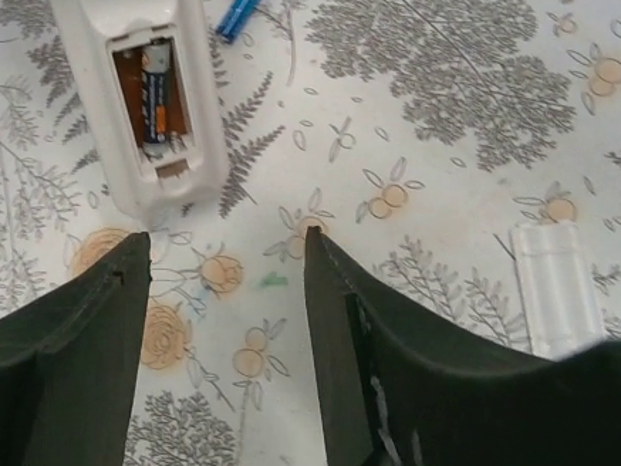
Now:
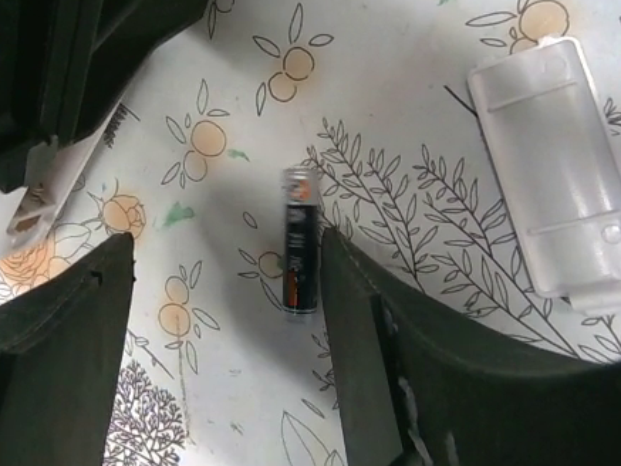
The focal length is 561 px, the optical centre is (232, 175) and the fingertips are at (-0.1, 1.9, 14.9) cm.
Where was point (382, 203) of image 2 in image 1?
[439, 301]
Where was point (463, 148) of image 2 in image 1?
[501, 275]
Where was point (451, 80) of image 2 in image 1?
[499, 231]
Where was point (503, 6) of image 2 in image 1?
[538, 195]
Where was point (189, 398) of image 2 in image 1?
[246, 430]
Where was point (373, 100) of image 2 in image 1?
[444, 231]
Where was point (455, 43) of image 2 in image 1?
[505, 209]
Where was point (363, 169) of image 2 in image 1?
[429, 276]
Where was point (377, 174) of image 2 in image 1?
[439, 281]
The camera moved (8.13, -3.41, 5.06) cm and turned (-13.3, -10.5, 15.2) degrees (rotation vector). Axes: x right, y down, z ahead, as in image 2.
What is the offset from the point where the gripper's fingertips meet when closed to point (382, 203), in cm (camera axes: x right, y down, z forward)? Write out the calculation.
Same point in image 1: (439, 301)
Lens distortion: small
With the camera's turn undone = (439, 301) rotated by (13.3, 10.5, -15.2) degrees = (572, 98)
Shift in x = 572 − 382 = 190 px
Pixels from centre = 572 − 232 = 340 px
Depth = (focal length × move right − pixels from centre × move ahead) ÷ shift = (561 × 8.13 − 340 × 5.06) ÷ 190 = (4560.93 − 1720.4) ÷ 190 = 2840.53 ÷ 190 = 15.0 cm
Right of the camera = (x − centre x) × depth ÷ focal length = (382 − 232) × 15.0 ÷ 561 = 4.0 cm
Down from the camera = (y − centre y) × depth ÷ focal length = (203 − 175) × 15.0 ÷ 561 = 0.7 cm
Offset = (right, down, depth) − fingertips = (4.0, 0.7, 15.0) − (-0.1, 1.9, 14.9) = (4.1, -1.2, 0.1) cm
Would the fingertips close on that exact spot? maybe
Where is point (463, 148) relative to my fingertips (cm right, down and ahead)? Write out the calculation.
Same point in image 1: (501, 275)
Lens distortion: small
With the camera's turn undone = (501, 275) rotated by (13.3, 10.5, -15.2) degrees = (642, 51)
Shift in x = 642 − 463 = 179 px
Pixels from centre = 642 − 232 = 410 px
Depth = (focal length × move right − pixels from centre × move ahead) ÷ shift = (561 × 8.13 − 410 × 5.06) ÷ 179 = (4560.93 − 2074.6) ÷ 179 = 2486.33 ÷ 179 = 13.9 cm
Right of the camera = (x − centre x) × depth ÷ focal length = (463 − 232) × 13.9 ÷ 561 = 5.7 cm
Down from the camera = (y − centre y) × depth ÷ focal length = (148 − 175) × 13.9 ÷ 561 = -0.7 cm
Offset = (right, down, depth) − fingertips = (5.7, -0.7, 13.9) − (-0.1, 1.9, 14.9) = (5.8, -2.6, -1.0) cm
Would the fingertips close on that exact spot? no
